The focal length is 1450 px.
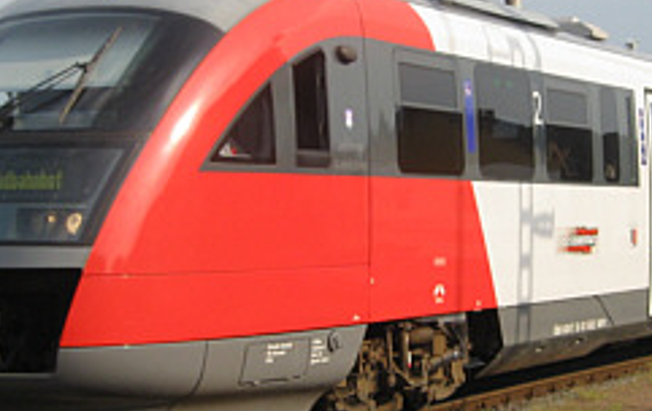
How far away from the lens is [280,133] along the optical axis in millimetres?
9795

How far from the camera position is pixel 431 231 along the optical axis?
1128 centimetres

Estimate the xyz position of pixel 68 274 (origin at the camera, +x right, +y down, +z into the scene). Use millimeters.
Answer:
(-1502, 399, 8858)

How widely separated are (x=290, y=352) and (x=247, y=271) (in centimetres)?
71

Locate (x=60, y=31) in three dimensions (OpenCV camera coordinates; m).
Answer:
(-1.76, -1.17, 9.89)

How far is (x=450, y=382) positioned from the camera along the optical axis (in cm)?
1222

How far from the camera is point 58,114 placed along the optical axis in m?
9.35

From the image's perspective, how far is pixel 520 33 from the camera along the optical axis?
13103mm

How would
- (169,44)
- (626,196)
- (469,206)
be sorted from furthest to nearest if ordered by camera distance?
(626,196) → (469,206) → (169,44)

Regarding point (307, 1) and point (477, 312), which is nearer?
point (307, 1)

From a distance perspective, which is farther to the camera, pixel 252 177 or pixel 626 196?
pixel 626 196

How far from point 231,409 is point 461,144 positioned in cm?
309

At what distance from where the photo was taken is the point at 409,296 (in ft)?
36.2

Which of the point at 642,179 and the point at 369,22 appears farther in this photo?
the point at 642,179

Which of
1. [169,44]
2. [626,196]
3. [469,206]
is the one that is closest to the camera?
[169,44]

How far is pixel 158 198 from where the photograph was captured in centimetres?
902

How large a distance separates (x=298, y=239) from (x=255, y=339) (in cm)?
74

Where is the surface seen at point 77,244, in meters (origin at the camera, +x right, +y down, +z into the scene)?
(-1.46, 0.22, 8.86)

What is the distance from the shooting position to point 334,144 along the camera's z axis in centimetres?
1022

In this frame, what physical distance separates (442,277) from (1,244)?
147 inches

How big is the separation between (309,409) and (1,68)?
10.5ft

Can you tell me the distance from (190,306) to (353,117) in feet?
6.56

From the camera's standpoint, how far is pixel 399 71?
10979mm
